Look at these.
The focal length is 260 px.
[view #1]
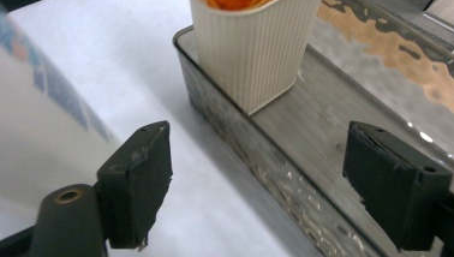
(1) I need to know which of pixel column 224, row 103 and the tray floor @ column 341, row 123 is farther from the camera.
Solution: the tray floor @ column 341, row 123
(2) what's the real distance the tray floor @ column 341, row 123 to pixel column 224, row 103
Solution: 0.129 meters
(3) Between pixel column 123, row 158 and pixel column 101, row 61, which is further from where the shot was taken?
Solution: pixel column 101, row 61
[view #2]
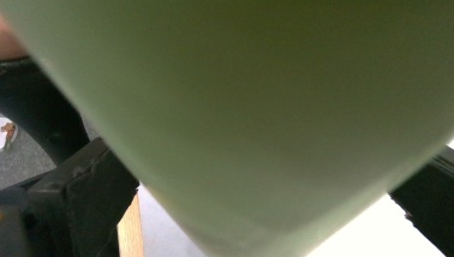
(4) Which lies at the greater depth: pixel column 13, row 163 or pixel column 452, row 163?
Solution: pixel column 13, row 163
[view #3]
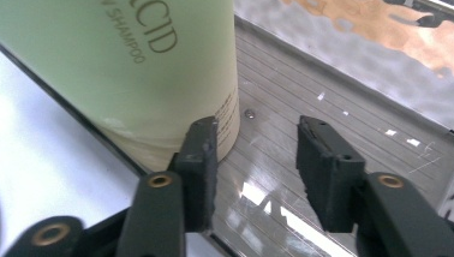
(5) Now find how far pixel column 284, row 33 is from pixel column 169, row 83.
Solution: 0.155 meters
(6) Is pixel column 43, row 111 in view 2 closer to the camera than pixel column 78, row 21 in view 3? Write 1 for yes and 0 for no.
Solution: 0
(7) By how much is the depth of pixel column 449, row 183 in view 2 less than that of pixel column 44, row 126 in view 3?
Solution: 0.135 meters
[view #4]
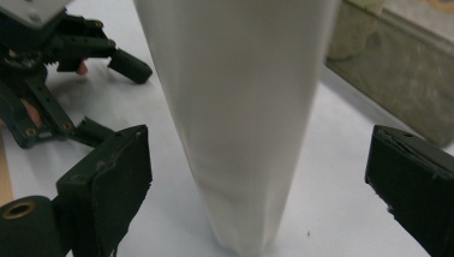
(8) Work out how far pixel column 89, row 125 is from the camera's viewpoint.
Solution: 0.207 meters
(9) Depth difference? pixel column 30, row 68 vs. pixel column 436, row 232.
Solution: 0.128 meters
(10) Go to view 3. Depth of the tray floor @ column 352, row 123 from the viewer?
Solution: 0.181 meters
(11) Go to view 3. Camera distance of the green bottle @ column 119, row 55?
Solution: 0.071 meters
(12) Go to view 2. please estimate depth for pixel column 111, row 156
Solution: 0.076 meters
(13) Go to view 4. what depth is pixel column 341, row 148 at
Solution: 0.220 meters
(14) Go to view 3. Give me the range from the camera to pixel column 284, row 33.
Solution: 0.211 meters
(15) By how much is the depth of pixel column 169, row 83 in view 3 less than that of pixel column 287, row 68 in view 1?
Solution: 0.134 meters
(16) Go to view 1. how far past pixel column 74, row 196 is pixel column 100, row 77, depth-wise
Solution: 0.201 meters
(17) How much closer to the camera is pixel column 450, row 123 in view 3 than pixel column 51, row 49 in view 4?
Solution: 0.046 meters
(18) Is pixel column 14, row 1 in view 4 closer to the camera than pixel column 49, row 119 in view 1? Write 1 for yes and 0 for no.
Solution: 0
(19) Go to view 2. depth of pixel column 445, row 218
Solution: 0.066 meters
